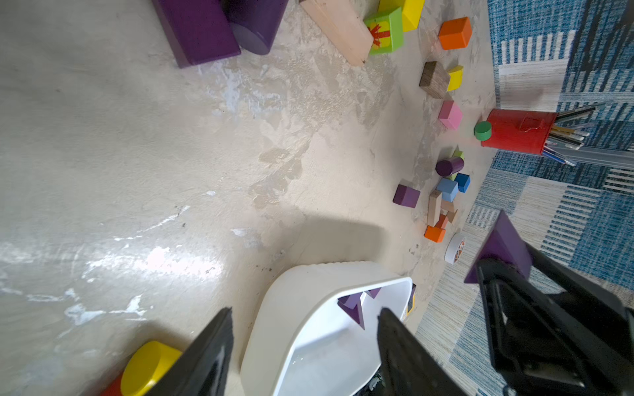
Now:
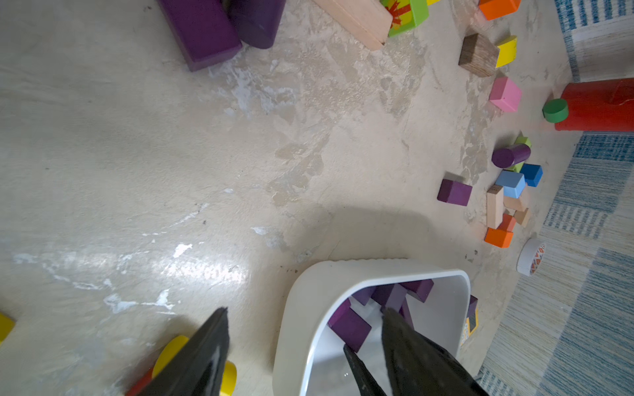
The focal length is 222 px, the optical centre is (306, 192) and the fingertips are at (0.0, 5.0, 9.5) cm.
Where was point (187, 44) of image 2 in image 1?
[182, 42]
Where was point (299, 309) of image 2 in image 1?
[279, 310]
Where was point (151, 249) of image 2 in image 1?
[124, 254]
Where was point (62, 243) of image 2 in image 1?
[14, 252]
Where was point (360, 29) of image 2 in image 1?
[346, 45]
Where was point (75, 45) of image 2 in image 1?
[43, 24]
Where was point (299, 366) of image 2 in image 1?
[275, 367]
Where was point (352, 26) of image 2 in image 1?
[339, 42]
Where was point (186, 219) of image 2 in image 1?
[164, 222]
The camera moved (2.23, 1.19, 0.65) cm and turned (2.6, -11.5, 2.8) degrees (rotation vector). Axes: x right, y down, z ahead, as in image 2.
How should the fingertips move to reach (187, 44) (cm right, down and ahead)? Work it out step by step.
Same point in image 1: (182, 42)
Lens distortion: small
With the camera's turn undone = (182, 42) rotated by (-2.6, 11.5, -2.8) degrees = (232, 73)
Parallax in x = 232 - 187 = 45 px
Pixels from centre = 232 - 306 = -74 px
Depth = (focal length * move right - pixels from centre * move ahead) / parallax = (222 * 2.23 - (-74) * 0.65) / 45 = (495.06 - (-48.1)) / 45 = 543.16 / 45 = 12.1 cm
Right of the camera: about -6.5 cm
Down from the camera: about -7.5 cm
From the fingertips = (right, down, depth) - fingertips = (-6.5, -7.5, 12.1) - (0.0, 5.0, 9.5) = (-6.5, -12.5, 2.6) cm
Between the fingers? no
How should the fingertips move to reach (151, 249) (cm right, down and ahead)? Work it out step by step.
Same point in image 1: (124, 254)
Lens distortion: small
With the camera's turn undone = (124, 254) rotated by (-2.6, 11.5, -2.8) degrees = (190, 263)
Parallax in x = 190 - 151 = 39 px
Pixels from centre = 190 - 306 = -116 px
Depth = (focal length * move right - pixels from centre * move ahead) / parallax = (222 * 2.23 - (-116) * 0.65) / 39 = (495.06 - (-75.4)) / 39 = 570.46 / 39 = 14.6 cm
Right of the camera: about -10.2 cm
Down from the camera: about 3.5 cm
From the fingertips = (right, down, depth) - fingertips = (-10.2, 3.5, 14.6) - (0.0, 5.0, 9.5) = (-10.2, -1.5, 5.1) cm
Between the fingers? no
